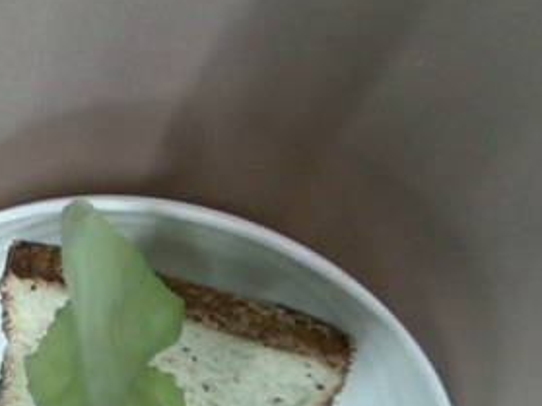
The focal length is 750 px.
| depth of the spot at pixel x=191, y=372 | 23.0 cm |
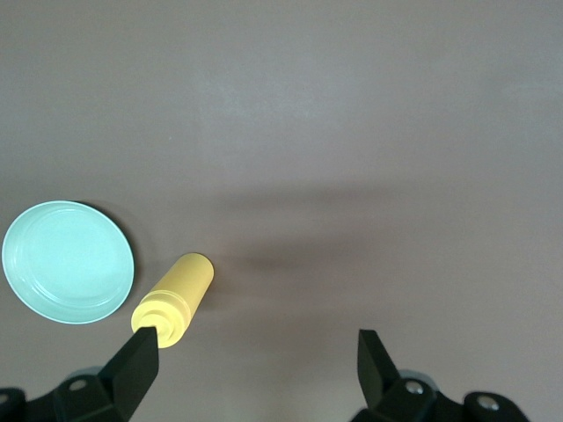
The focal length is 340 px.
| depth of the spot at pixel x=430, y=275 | 55.0 cm |
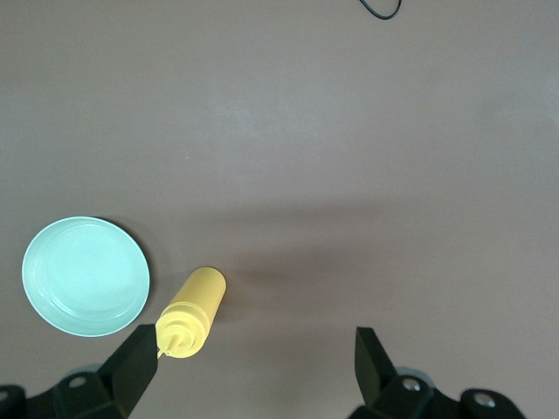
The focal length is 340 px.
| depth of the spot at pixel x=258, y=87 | 51.9 cm |
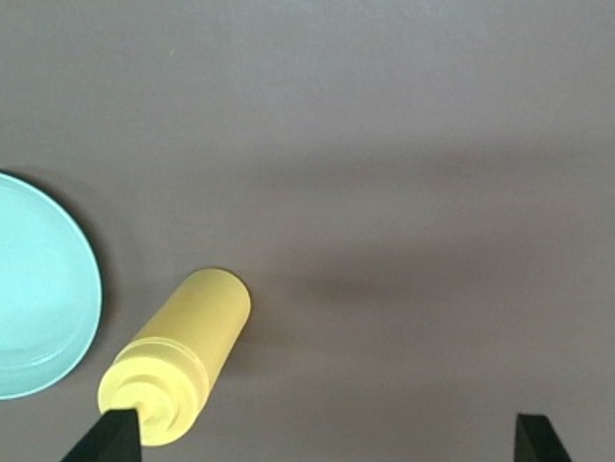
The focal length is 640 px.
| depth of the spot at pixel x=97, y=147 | 53.7 cm |
